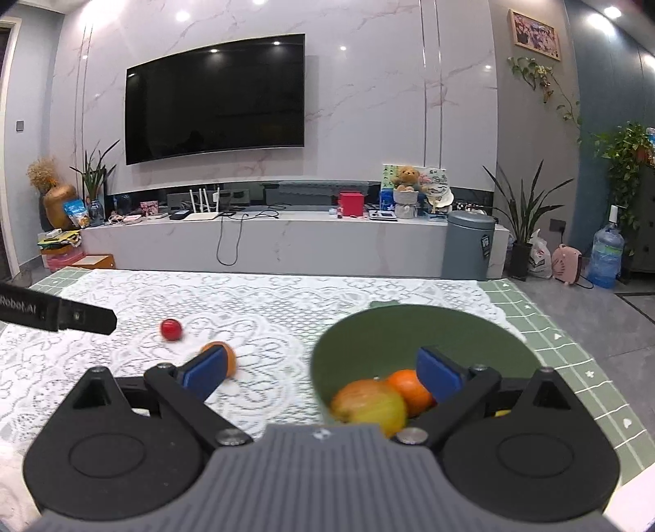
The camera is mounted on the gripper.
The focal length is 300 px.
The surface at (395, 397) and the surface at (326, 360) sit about 7 centimetres from each other.
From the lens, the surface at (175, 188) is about 182 centimetres away.
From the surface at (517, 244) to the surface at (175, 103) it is 227 centimetres.
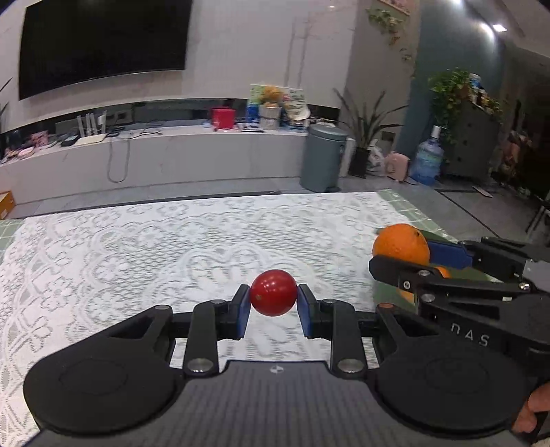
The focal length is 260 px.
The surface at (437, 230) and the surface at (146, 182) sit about 150 centimetres from each other.
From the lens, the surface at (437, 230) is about 54 centimetres away.
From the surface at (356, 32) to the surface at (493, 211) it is 220 centimetres.
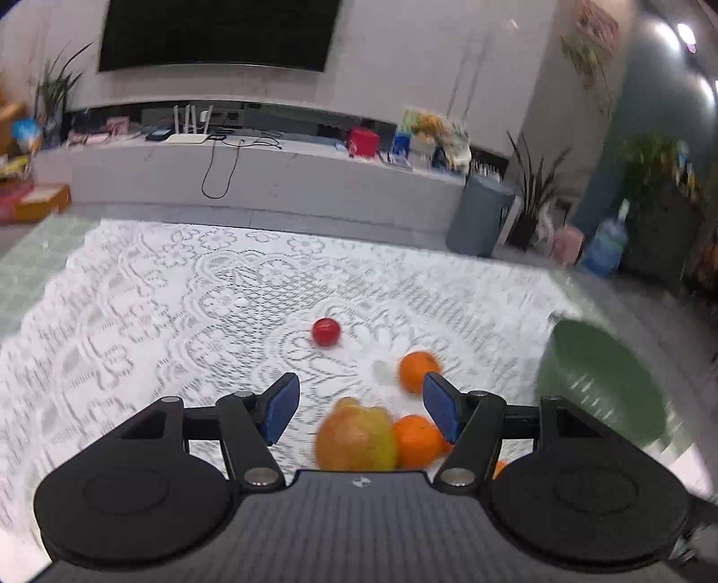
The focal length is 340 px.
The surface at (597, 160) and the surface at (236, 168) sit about 237 centimetres from each other.
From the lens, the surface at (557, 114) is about 162 centimetres away.
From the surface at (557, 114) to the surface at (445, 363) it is 211 centimetres.
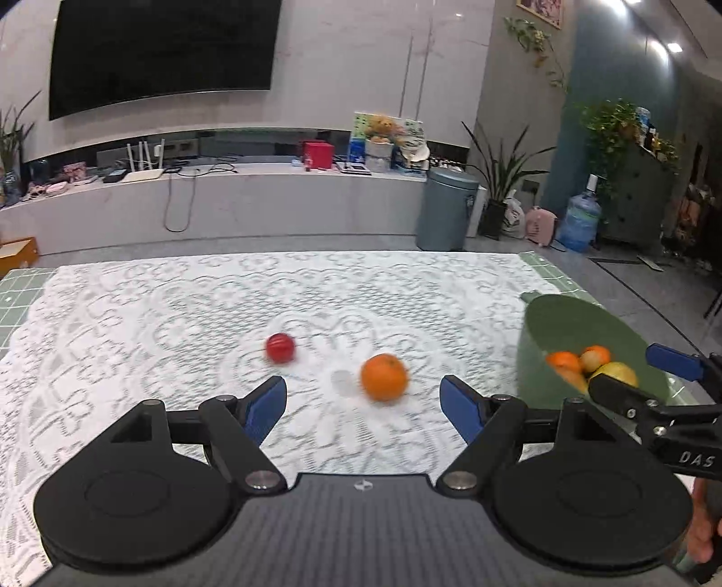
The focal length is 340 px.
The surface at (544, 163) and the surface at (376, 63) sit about 141 centimetres from each other.
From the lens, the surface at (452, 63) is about 151 centimetres away.
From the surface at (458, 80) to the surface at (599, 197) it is 141 centimetres.
